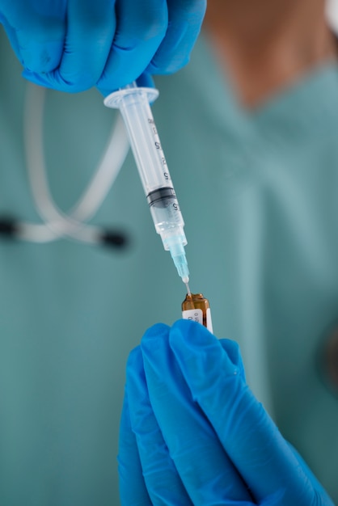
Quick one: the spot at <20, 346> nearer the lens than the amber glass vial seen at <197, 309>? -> No
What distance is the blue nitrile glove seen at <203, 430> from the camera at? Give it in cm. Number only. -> 29.5
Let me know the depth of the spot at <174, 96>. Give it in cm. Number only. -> 45.4
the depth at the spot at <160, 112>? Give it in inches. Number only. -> 17.8
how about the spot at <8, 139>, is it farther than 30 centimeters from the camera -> Yes
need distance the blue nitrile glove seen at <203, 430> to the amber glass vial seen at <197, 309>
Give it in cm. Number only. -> 5.0
